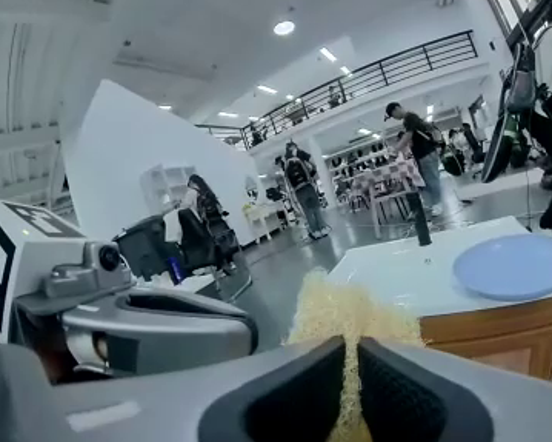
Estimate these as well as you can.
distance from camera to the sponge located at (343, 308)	0.11 m
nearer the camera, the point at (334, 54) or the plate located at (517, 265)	the plate located at (517, 265)
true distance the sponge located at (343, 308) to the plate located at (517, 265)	0.48 m
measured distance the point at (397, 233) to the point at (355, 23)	5.04 m
